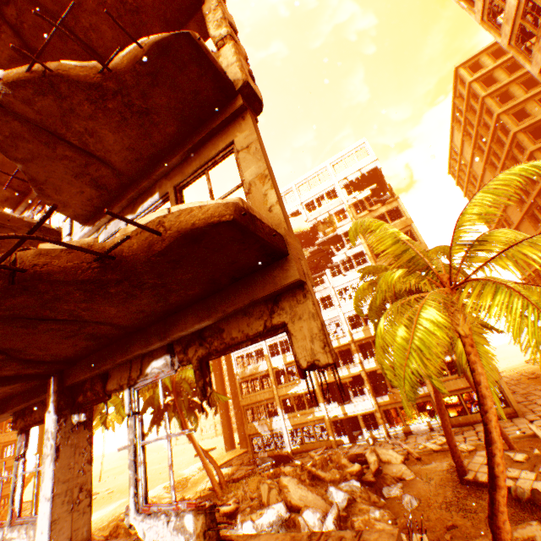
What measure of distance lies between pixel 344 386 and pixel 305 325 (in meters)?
35.5

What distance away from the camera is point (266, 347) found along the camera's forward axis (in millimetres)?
32250

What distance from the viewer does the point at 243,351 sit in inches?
1331

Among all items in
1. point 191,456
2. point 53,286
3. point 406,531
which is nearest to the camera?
point 53,286

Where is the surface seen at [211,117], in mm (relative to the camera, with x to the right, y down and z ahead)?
(-961, -2510, 4426)

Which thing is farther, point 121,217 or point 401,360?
point 401,360

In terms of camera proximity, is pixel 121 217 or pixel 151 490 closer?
pixel 121 217

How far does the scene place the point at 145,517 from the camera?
3391mm

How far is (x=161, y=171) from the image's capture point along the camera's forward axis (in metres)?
4.87

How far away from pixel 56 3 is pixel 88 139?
10.3ft

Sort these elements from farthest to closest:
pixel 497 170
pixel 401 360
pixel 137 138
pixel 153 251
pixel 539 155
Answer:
pixel 497 170
pixel 539 155
pixel 401 360
pixel 137 138
pixel 153 251

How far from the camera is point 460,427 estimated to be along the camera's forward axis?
70.8ft

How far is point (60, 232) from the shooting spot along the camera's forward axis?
6215mm

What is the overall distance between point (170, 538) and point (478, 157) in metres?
52.2

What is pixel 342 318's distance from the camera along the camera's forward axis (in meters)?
28.3

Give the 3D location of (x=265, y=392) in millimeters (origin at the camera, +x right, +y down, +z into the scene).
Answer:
(-531, 13942, 30875)

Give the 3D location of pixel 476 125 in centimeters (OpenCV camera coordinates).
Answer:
(2718, -1914, 3572)

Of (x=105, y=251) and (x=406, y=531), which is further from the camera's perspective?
(x=406, y=531)

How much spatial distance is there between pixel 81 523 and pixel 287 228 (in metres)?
5.57

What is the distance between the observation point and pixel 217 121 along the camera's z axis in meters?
4.35

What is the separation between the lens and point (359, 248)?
29484 millimetres

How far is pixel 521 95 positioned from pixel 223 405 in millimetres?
55767

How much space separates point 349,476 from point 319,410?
1514 cm
